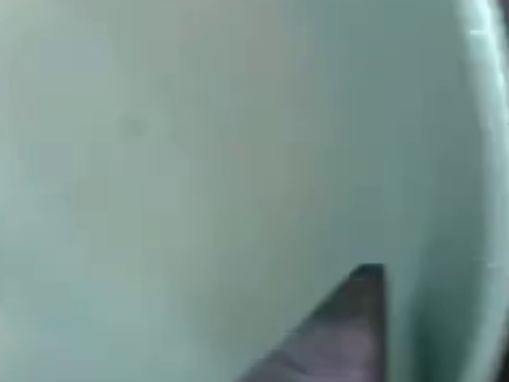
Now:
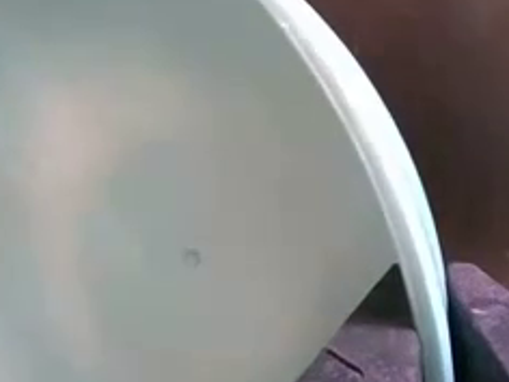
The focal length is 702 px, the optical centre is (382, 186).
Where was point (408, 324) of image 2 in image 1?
on the gripper
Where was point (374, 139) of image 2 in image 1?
moved
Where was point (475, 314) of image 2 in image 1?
on the gripper
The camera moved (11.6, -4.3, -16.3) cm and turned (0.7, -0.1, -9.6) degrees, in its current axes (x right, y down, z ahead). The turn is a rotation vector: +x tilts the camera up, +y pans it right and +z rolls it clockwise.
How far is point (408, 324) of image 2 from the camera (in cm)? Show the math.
Match in image 1: it moves with the camera, so can't triangulate
Depth by eye ≈ 8.2 cm
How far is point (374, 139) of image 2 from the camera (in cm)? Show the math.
Match in image 1: it moved, so can't triangulate
Depth by eye ≈ 8.0 cm
